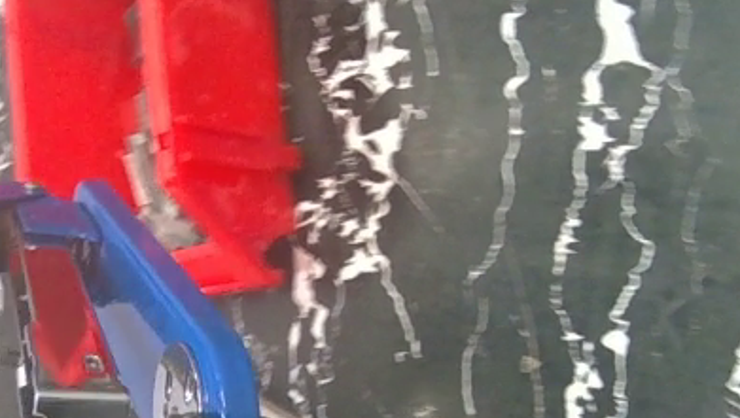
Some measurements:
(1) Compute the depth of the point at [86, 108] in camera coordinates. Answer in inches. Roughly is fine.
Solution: 17 inches
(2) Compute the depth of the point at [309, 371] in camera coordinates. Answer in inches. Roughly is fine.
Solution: 14 inches
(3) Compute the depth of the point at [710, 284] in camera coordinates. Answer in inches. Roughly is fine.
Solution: 11 inches
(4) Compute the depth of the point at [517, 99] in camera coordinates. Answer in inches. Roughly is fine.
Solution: 12 inches
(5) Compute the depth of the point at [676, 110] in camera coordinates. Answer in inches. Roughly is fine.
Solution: 11 inches
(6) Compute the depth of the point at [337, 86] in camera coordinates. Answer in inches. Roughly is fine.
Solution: 14 inches
